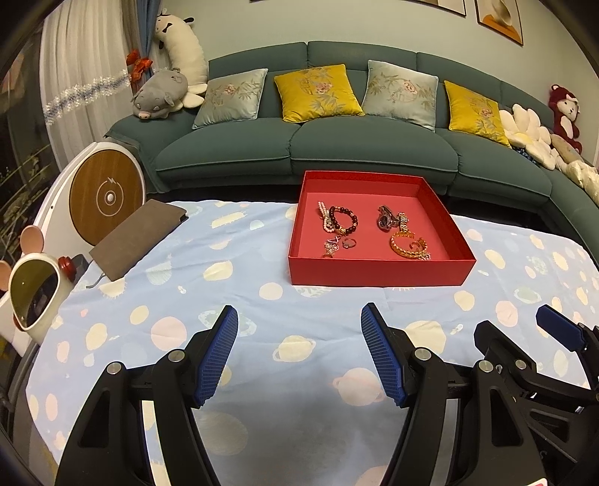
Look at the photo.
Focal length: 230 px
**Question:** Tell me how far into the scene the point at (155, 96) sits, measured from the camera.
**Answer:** 79.8 cm

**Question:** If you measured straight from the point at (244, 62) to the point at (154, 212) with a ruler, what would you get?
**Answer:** 137.8 cm

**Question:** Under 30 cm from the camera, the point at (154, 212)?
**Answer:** no

